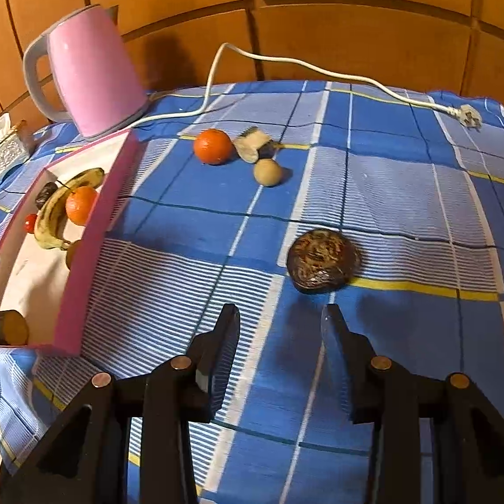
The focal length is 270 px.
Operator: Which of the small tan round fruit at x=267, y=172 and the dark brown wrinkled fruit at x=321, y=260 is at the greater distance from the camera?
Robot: The small tan round fruit, it's more distant.
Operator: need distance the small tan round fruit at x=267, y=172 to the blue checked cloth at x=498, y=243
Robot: Straight line: 21.6 centimeters.
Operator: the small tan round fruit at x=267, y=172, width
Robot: Best guess: 2.5 centimeters.
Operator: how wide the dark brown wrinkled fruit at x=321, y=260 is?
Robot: roughly 4.4 centimeters
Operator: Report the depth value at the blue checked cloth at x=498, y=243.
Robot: About 17.9 centimeters.
